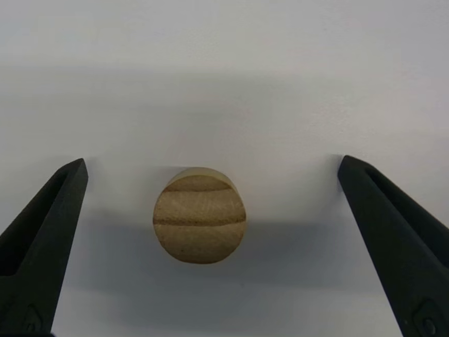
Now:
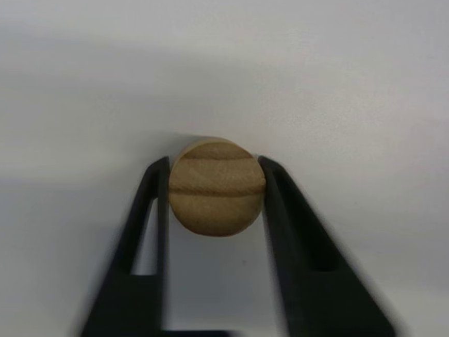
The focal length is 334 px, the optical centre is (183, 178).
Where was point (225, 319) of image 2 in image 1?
out of view
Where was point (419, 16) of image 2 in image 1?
[385, 37]
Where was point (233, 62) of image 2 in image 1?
[210, 97]
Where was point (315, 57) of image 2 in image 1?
[288, 84]
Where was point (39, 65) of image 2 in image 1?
[37, 115]
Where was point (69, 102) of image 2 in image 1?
[66, 146]
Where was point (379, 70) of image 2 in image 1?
[351, 91]
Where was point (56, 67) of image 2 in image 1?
[52, 116]
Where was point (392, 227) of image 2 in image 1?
hidden
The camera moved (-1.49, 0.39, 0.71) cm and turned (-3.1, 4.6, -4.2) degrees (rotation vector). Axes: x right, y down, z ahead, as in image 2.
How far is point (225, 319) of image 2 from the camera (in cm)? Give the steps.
Match in image 1: out of view, so can't triangulate
Estimated depth ≈ 14.4 cm
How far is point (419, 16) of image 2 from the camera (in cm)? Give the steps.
Match in image 1: (385, 37)
Lens distortion: small
Corrected for the turn = (385, 37) rotated by (3.1, -4.6, 4.2) degrees = (364, 36)
Shift in x = 364 - 419 = -55 px
Pixels from centre = 364 - 183 = 181 px
Depth = (focal length * move right - pixels from centre * move ahead) / shift = (334 * (-1.49) - 181 * 0.71) / (-55) = (-497.66 - 128.51) / (-55) = -626.17 / (-55) = 11.4 cm
